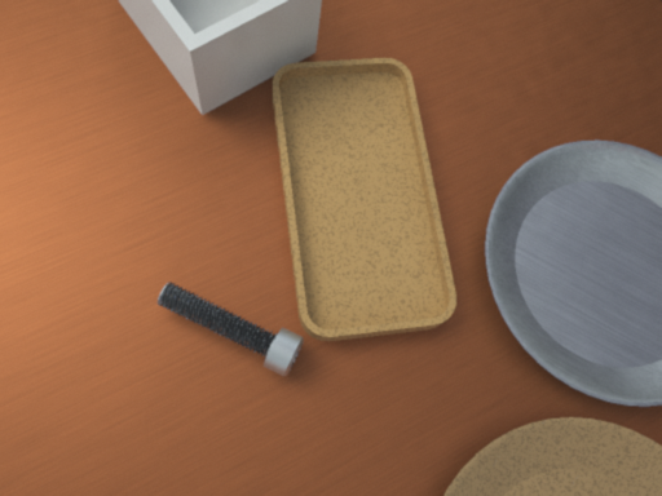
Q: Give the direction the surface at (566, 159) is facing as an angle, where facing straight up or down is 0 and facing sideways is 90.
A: ~31°
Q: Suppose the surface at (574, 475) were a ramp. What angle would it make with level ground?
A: ~1°
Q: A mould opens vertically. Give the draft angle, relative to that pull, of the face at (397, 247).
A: ~90°
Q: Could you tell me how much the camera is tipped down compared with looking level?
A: ~71°
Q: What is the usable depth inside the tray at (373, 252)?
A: ~0.8 cm
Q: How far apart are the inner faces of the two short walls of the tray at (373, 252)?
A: ~13.4 cm
